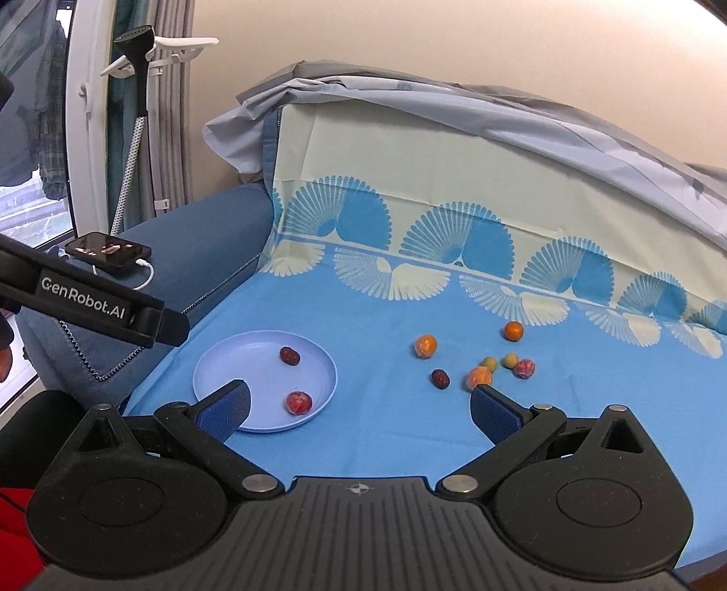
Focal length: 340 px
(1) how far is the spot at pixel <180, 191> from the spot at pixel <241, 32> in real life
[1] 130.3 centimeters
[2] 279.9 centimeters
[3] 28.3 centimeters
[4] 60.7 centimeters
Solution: 4
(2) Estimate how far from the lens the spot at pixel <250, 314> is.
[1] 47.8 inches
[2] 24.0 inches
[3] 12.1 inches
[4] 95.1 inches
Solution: 2
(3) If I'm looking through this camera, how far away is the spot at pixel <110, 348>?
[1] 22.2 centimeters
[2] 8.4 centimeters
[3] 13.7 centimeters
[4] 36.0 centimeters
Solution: 4
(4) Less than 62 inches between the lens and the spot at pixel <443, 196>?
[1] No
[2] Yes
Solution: 2
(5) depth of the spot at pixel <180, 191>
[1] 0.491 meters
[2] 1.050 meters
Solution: 2
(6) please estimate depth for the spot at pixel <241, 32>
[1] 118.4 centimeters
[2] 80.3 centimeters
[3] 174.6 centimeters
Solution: 2
